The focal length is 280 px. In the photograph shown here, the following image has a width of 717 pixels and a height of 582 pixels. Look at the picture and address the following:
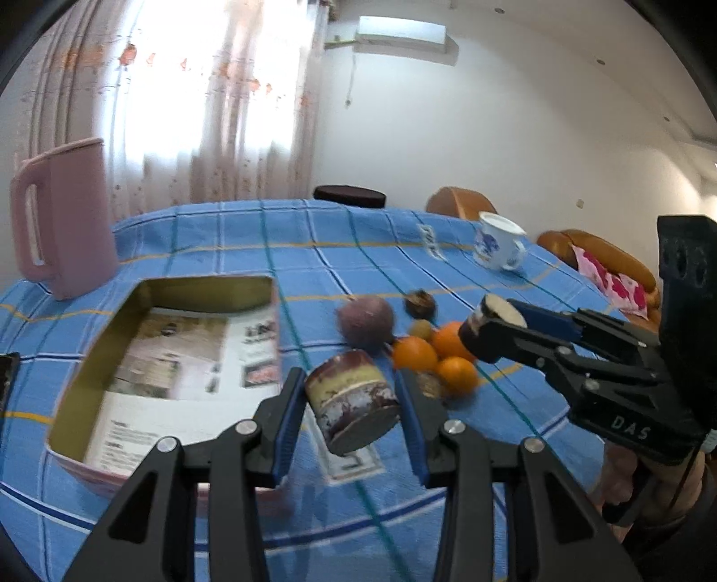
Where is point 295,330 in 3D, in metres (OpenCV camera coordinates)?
(-0.053, 0.023, 0.260)

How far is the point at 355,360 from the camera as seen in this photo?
10.6cm

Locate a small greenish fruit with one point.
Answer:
[421, 329]

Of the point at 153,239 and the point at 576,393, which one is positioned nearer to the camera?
the point at 576,393

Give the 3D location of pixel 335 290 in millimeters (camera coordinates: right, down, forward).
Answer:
(-18, -19, 334)

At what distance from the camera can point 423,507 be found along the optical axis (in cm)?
12.8

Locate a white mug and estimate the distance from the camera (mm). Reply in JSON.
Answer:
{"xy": [497, 243], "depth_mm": 468}

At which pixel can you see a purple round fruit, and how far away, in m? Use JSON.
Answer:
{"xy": [364, 319], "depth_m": 0.226}

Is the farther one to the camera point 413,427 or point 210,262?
point 210,262

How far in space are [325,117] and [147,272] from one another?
256.2 cm

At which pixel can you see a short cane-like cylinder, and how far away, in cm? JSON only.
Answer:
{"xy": [354, 403], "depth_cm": 9.1}

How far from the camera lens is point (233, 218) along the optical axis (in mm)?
416

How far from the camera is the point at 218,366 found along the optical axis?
203mm

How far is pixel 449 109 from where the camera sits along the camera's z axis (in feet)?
6.377

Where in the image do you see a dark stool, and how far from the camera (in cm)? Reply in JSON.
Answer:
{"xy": [350, 194], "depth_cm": 204.0}

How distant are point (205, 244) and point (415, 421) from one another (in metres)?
0.417

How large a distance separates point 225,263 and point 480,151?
2640mm

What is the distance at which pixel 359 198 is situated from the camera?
2.026 m

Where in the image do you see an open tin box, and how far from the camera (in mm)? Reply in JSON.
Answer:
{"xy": [200, 284], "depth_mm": 238}

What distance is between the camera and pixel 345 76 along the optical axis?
1927mm

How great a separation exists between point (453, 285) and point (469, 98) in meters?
2.579

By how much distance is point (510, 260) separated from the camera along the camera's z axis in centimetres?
48.2

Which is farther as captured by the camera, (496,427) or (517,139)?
(517,139)
